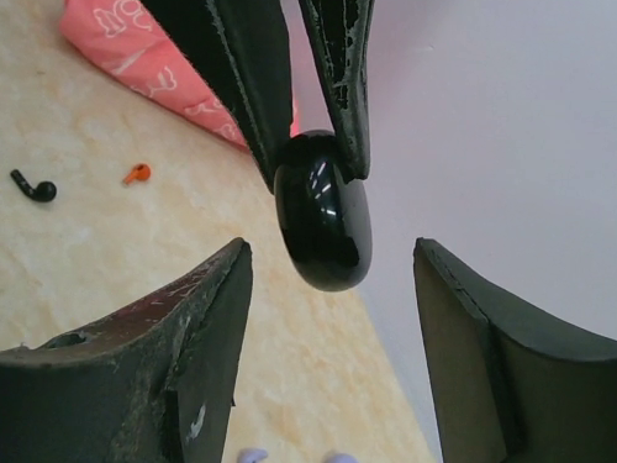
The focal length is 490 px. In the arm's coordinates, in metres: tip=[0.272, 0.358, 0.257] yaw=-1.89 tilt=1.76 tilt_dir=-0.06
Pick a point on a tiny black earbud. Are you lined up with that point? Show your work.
Tiny black earbud: pixel (42, 194)
Going straight down, the gripper lands at: (335, 248)
Offset right in the picture: about -0.054 m
Offset up in the picture: about 0.173 m
Picture right, in the arm's axes = (cos(yaw), sin(yaw)) = (cos(-1.89), sin(-1.89)) = (-0.314, -0.949)
Picture up, in the arm's axes = (-sin(yaw), cos(yaw)) = (0.949, -0.314)
Move = offset right * picture right + offset up * picture up = -0.054 * (-0.314, -0.949) + 0.173 * (0.949, -0.314) = (0.181, -0.003) m
Target = tip + move = (0.272, 0.358) + (0.181, -0.003) = (0.453, 0.355) m
Length of the move = sqrt(0.181^2 + (-0.003)^2) = 0.181 m
Lined up (within 0.02 m)? 0.181 >= 0.02, so no
